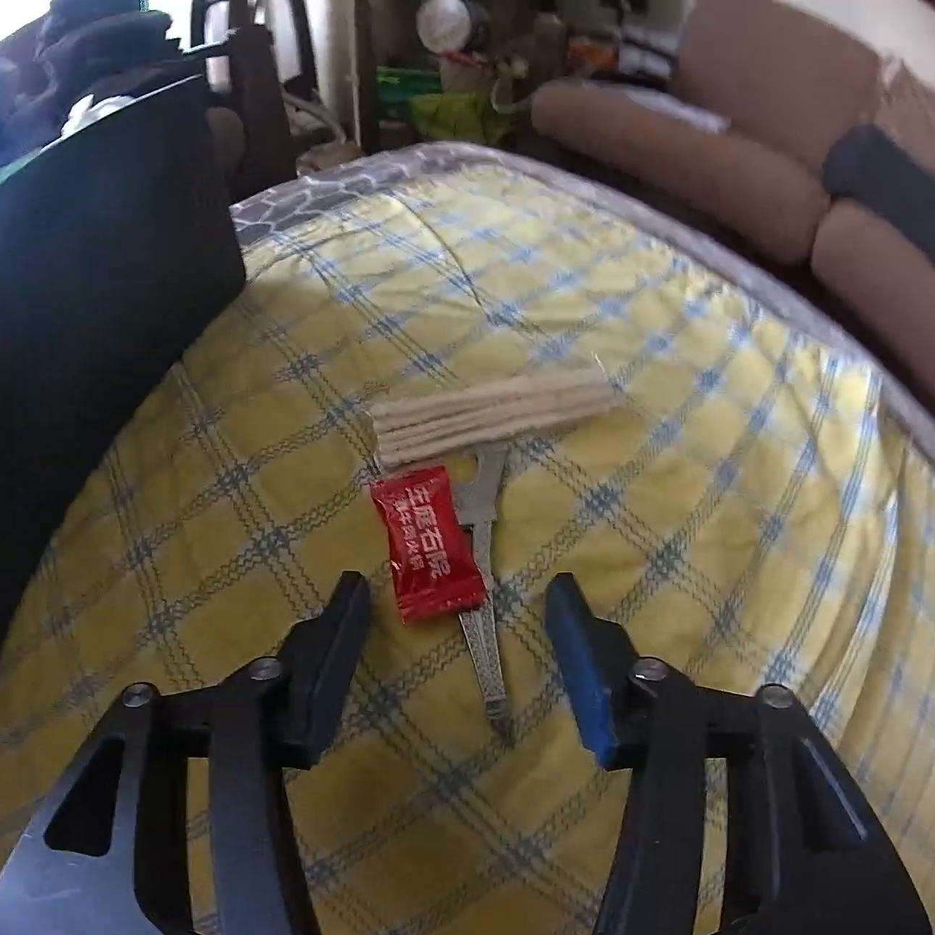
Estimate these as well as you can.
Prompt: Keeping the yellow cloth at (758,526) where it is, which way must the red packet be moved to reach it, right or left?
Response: Right.

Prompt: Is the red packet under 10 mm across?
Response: No.

